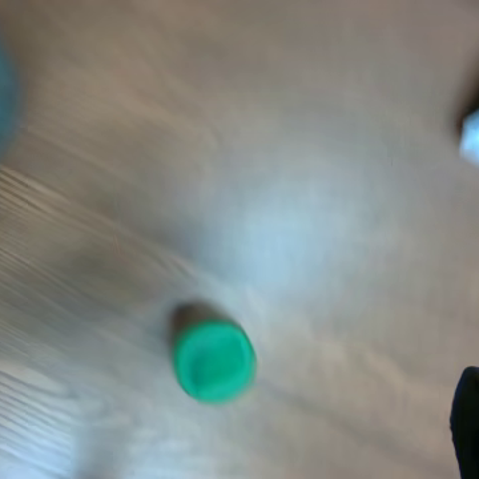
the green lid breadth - 2.5 inches.
